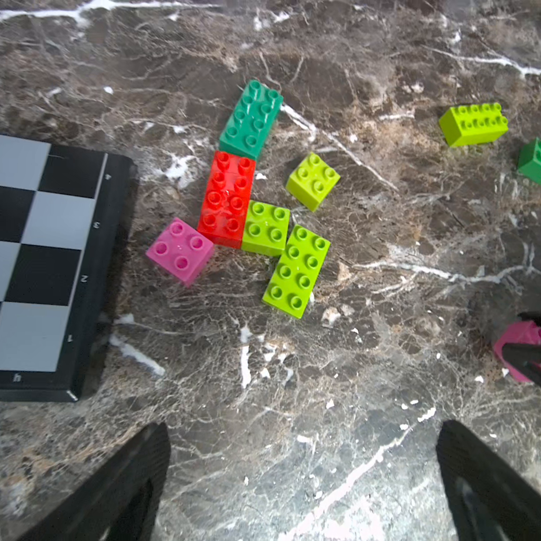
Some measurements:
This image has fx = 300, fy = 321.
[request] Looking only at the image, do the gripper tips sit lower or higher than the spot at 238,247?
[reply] Lower.
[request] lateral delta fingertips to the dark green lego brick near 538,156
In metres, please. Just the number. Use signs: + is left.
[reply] -0.252
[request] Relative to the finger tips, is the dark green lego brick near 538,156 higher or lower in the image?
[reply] Higher.
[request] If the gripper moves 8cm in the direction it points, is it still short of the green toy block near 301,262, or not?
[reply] Yes.
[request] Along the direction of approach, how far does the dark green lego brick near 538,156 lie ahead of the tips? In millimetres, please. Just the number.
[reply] 267
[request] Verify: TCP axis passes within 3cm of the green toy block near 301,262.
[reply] Yes.
